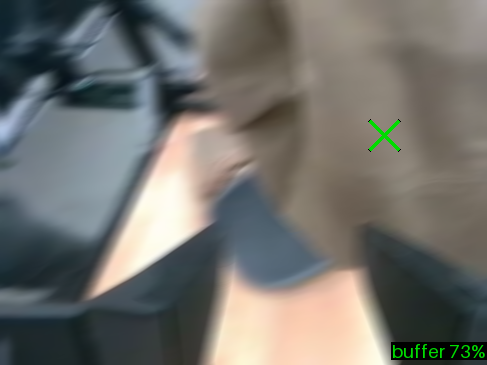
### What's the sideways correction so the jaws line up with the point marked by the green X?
right 1.4 inches

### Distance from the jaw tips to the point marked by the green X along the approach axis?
1.0 inches

